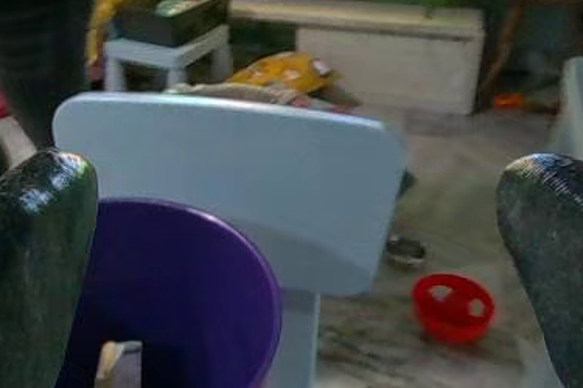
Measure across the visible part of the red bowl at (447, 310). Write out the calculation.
Actual span ≈ 14.3 cm
Opposite edges: (414, 310), (495, 310)
Span in pixels = 495 − 414 = 81 px
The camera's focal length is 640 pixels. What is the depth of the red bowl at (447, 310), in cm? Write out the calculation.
Distance from the camera = focal length × actual span ÷ span in pixels = 640 × 14.3 ÷ 81 = 113.0 cm
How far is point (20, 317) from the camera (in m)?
0.068
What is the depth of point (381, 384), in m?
1.095
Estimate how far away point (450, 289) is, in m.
1.228
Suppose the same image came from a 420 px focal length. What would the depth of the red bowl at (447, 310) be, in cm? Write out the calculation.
Distance from the camera = focal length × actual span ÷ span in pixels = 420 × 14.3 ÷ 81 = 74.1 cm
